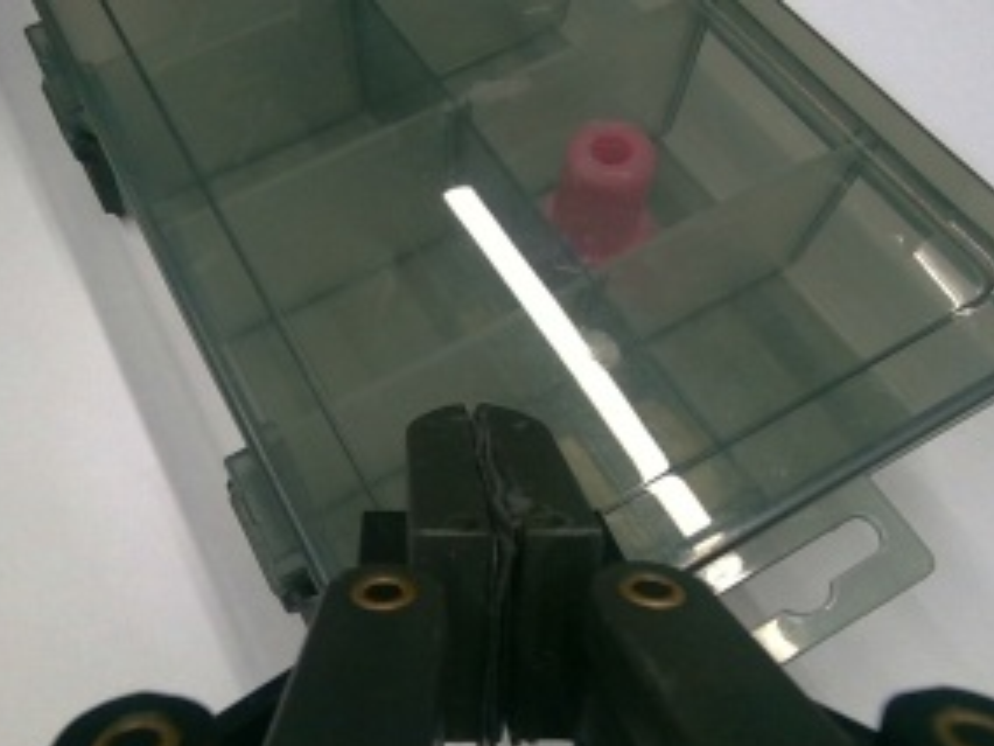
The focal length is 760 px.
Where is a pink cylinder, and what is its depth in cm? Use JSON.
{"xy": [607, 187], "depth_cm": 14.5}
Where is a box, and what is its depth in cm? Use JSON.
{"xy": [365, 264], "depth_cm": 17.8}
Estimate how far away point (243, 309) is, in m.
0.12
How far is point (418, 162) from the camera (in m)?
0.16
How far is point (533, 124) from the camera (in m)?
0.16
